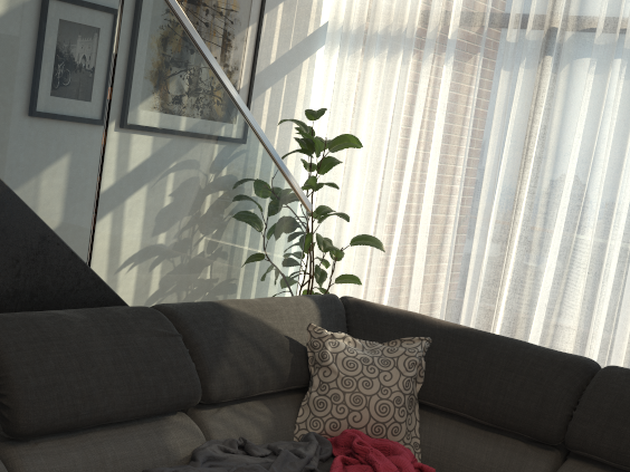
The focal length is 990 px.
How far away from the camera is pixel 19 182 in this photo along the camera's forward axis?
8.46 ft

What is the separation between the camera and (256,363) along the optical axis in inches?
114

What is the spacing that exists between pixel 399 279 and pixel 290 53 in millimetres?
1329

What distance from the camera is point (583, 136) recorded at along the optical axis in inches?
180

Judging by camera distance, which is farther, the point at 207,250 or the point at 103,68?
the point at 207,250

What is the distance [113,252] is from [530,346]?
1.32 metres

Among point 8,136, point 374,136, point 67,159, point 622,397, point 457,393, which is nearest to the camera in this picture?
point 8,136

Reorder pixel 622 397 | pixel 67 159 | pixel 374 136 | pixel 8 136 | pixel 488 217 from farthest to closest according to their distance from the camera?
pixel 374 136 > pixel 488 217 > pixel 622 397 > pixel 67 159 > pixel 8 136

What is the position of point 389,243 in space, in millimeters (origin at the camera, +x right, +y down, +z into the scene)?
(389, 42, 5275)

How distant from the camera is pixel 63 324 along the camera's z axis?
2.45 m

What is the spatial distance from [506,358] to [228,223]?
0.99m

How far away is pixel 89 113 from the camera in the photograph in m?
2.73

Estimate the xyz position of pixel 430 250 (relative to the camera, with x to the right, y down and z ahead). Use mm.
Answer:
(577, 74, 5041)

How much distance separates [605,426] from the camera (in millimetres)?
2825

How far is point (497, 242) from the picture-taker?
15.8 ft

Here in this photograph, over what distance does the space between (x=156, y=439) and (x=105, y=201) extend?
2.38 ft

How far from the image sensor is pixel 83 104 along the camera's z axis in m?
2.71

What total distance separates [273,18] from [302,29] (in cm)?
26

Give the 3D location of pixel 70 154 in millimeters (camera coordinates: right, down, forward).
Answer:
(-676, -226, 2705)

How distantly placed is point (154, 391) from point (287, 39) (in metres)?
3.07

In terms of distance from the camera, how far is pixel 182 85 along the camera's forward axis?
9.89 feet

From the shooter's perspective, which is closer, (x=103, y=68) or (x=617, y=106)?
(x=103, y=68)

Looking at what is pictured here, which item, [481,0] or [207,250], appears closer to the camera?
[207,250]
